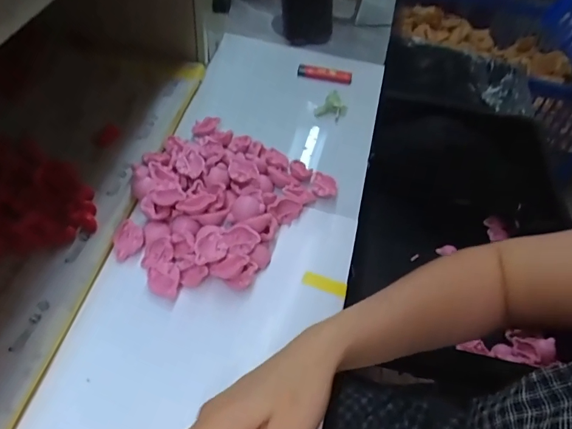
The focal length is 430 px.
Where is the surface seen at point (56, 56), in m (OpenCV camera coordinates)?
(-0.280, -0.193, 0.523)

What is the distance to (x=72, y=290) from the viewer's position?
0.364 meters

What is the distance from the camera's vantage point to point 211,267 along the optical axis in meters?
0.382

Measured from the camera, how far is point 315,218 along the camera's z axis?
463 millimetres

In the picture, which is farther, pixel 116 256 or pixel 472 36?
pixel 472 36

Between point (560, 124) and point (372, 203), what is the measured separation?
1.081 meters

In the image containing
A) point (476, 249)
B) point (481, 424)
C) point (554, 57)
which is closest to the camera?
point (481, 424)

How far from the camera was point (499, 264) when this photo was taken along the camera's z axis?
1.188 feet

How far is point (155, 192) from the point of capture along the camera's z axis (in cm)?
41.8

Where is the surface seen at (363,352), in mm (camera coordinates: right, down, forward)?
(57, 102, 318)

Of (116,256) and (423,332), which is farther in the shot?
(116,256)

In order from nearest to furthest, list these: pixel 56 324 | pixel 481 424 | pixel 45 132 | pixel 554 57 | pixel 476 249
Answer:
pixel 481 424, pixel 56 324, pixel 476 249, pixel 45 132, pixel 554 57

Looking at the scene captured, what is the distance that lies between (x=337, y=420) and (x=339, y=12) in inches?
25.17

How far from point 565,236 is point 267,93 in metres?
0.501

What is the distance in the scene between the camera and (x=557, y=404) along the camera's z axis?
259 millimetres

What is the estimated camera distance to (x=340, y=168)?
59.6cm

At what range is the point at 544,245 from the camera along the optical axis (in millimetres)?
361

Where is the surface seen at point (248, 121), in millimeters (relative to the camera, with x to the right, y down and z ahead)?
(-70, -174, 804)

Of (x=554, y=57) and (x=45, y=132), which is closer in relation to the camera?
(x=45, y=132)

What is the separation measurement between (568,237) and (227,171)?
1.024ft

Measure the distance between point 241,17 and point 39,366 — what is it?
2.057ft

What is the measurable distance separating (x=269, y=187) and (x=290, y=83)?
0.903ft

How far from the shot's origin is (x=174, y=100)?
0.537 metres
